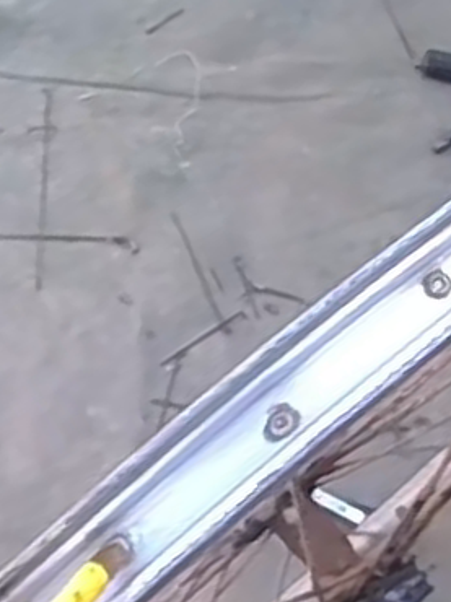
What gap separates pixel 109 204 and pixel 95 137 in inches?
3.00

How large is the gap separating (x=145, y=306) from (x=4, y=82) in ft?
0.937

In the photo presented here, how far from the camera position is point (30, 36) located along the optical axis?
1027 mm

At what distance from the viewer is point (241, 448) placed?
0.801 feet

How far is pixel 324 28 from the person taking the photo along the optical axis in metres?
1.043

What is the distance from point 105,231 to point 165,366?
14.5 centimetres

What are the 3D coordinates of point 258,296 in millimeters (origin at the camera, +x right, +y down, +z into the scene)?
(28, -4, 906)

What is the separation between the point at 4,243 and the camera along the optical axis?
0.934 metres

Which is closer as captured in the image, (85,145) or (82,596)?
(82,596)

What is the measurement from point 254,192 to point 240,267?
0.258 ft

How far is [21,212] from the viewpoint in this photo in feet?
3.112

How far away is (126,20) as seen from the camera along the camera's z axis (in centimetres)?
104.7

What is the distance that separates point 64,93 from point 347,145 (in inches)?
10.88

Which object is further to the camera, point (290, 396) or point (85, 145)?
point (85, 145)

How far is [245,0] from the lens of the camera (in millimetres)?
1056

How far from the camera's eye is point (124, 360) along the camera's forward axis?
87.3 centimetres

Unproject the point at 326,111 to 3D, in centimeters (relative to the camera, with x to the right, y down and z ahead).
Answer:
(9.5, -17.9, 98.6)

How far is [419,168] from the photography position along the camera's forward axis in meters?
0.964

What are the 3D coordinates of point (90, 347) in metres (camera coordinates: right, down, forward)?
(-0.112, 0.038, 0.880)

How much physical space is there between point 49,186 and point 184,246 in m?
0.140

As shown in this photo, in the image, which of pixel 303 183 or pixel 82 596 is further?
pixel 303 183
